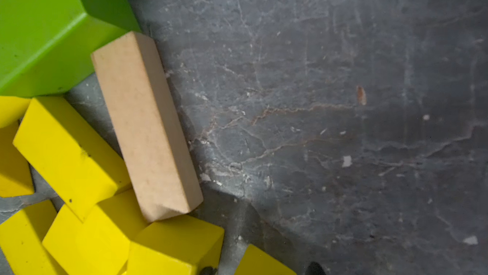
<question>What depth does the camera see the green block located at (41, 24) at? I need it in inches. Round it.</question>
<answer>4</answer>
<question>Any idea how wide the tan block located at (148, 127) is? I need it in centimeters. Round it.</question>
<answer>3</answer>
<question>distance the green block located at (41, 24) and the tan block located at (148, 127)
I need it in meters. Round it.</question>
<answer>0.05</answer>
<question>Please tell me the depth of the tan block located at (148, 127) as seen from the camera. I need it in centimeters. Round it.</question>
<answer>11</answer>
